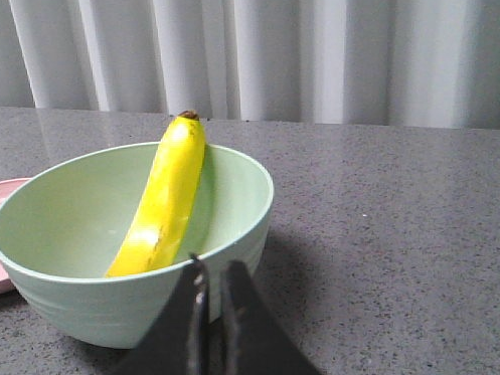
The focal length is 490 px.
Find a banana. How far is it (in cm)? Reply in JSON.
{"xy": [149, 246], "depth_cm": 37.1}
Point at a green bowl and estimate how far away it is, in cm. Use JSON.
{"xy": [57, 231], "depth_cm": 40.1}
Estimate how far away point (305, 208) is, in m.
0.499
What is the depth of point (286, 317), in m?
0.361
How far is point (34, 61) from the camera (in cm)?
87.6
